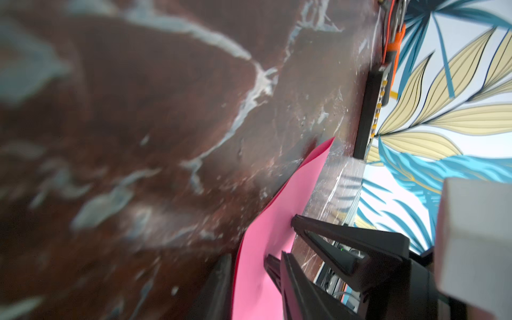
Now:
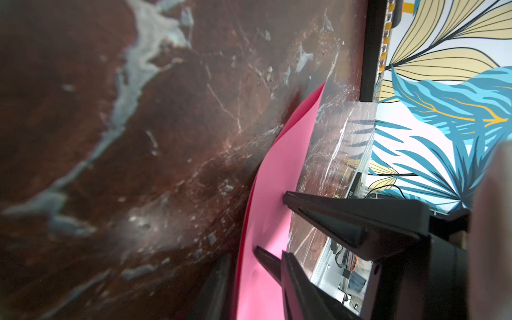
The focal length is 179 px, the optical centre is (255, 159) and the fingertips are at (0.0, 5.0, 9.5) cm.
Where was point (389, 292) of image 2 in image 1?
[376, 319]
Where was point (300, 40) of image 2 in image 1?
[323, 103]
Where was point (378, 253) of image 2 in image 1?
[368, 281]
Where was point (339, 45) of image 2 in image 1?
[344, 111]
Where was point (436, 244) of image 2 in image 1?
[414, 266]
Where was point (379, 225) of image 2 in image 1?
[371, 247]
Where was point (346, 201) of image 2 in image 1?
[344, 227]
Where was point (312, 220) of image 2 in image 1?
[314, 244]
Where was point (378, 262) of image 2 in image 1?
[366, 292]
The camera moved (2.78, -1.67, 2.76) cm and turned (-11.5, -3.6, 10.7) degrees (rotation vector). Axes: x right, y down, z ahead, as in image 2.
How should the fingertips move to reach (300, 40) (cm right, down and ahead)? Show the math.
Same point in image 1: (323, 103)
Lens distortion: small
Without the rotation = (323, 103) rotated by (11.5, 3.6, -10.7) degrees = (327, 43)
Parallax in x = 327 - 300 = 27 px
Pixels from centre = 327 - 255 = 72 px
Depth = (focal length * move right - pixels from centre * move ahead) / parallax = (179 * 2.78 - 72 * 2.76) / 27 = (497.62 - 198.72) / 27 = 298.9 / 27 = 11.1 cm
Right of the camera ≈ 2.8 cm
Down from the camera ≈ -6.9 cm
Offset = (right, down, depth) - fingertips = (2.8, -6.9, 11.1) - (0.0, 5.0, 9.5) = (2.8, -11.9, 1.6) cm
Would closing now pinch that exact spot? no
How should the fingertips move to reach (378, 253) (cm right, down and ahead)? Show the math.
Same point in image 1: (368, 281)
Lens distortion: small
Without the rotation = (368, 281) rotated by (11.5, 3.6, -10.7) degrees = (389, 216)
Parallax in y = 216 - 253 = -37 px
Pixels from centre = 216 - 159 = 57 px
Depth = (focal length * move down - pixels from centre * move ahead) / parallax = (179 * (-1.67) - 57 * 2.76) / (-37) = (-298.93 - 157.32) / (-37) = -456.25 / (-37) = 12.3 cm
Right of the camera ≈ 8.5 cm
Down from the camera ≈ 6.1 cm
Offset = (right, down, depth) - fingertips = (8.5, 6.1, 12.3) - (0.0, 5.0, 9.5) = (8.5, 1.1, 2.8) cm
Would closing now pinch that exact spot? no
